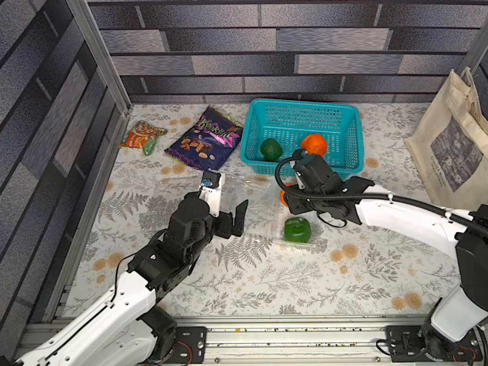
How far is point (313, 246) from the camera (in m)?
0.89
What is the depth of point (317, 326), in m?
0.80
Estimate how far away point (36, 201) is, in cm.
80.2
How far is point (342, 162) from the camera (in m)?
1.07
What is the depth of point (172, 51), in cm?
110.0
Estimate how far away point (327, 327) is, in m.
0.79
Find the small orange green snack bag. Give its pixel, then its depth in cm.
(144, 136), 109.1 cm
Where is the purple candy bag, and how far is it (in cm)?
(207, 143), 105.5 cm
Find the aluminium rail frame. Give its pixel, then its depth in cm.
(323, 364), 75.1 cm
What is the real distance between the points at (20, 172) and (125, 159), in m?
0.36
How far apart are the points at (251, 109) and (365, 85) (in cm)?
44.5
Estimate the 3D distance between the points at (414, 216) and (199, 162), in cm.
66.5
